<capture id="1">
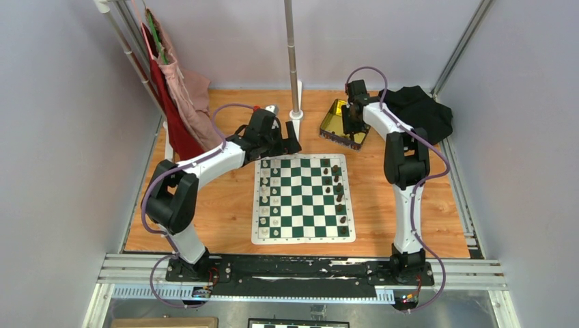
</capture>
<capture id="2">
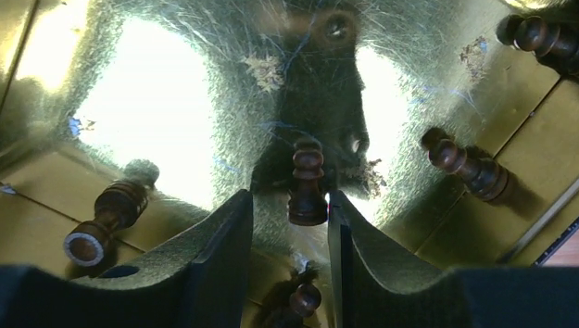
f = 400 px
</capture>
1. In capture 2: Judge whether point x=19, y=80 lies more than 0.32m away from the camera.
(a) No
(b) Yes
(a) No
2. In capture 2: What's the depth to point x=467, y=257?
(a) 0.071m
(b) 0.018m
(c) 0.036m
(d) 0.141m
(d) 0.141m
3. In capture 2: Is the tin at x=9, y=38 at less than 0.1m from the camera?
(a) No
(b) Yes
(a) No
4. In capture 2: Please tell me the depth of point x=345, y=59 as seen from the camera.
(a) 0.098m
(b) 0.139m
(b) 0.139m
